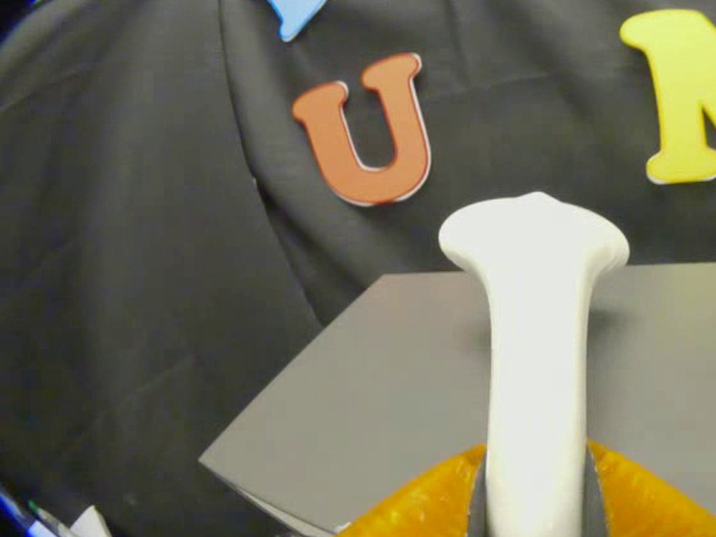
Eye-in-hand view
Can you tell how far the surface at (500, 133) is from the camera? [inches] 22.9 in.
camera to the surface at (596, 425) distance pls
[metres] 0.181 m.
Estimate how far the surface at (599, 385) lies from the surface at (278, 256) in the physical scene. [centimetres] 80.6 cm.
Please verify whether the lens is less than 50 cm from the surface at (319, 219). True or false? False.
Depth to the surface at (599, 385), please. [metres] 0.208 m.
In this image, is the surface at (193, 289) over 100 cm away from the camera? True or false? False.
